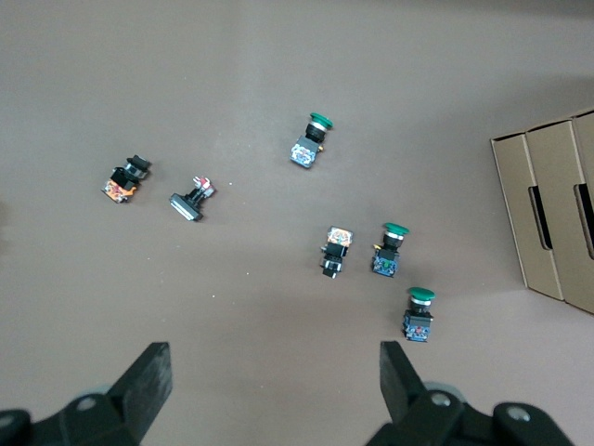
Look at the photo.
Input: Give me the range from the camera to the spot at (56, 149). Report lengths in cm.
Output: ~57 cm.
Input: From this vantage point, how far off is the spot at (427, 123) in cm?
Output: ~55 cm.
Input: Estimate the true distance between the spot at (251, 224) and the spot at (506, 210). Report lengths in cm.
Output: ~40 cm.
